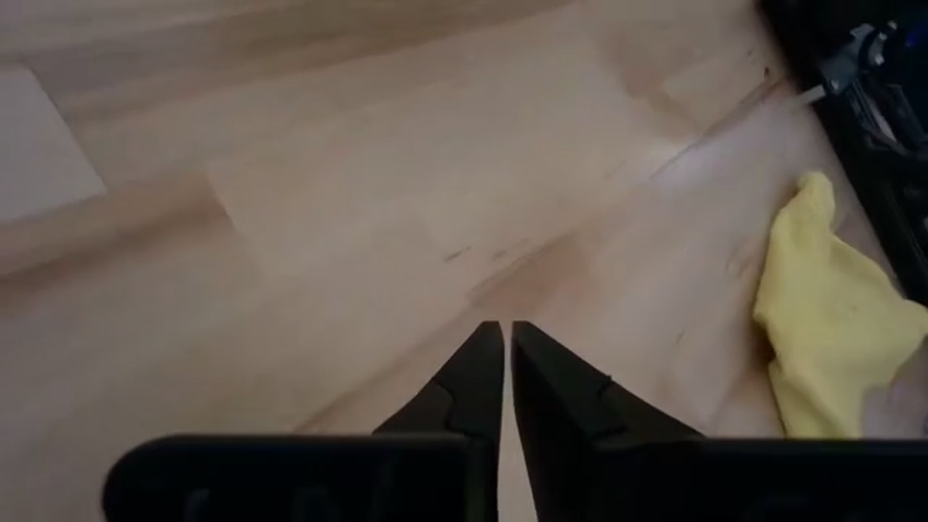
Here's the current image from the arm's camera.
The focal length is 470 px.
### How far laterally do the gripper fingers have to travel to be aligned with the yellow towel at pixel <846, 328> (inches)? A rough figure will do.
Estimate: 9 inches to the right.

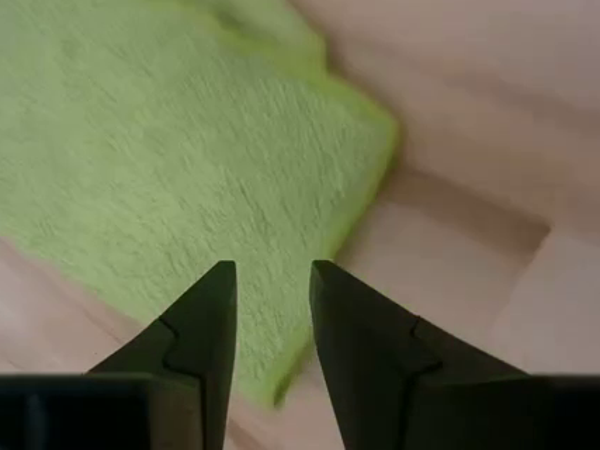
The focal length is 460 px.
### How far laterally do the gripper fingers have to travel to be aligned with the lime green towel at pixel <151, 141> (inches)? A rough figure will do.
Estimate: 2 inches to the left.

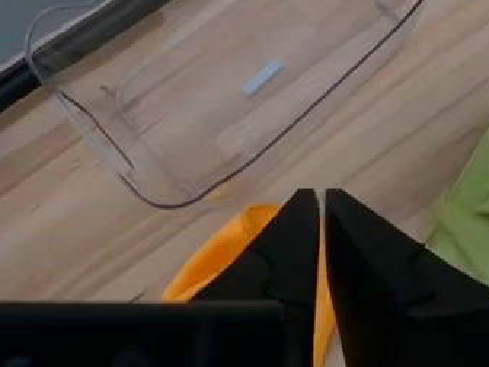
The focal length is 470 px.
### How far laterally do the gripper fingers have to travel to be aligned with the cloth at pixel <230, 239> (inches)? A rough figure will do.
Estimate: 2 inches to the left.

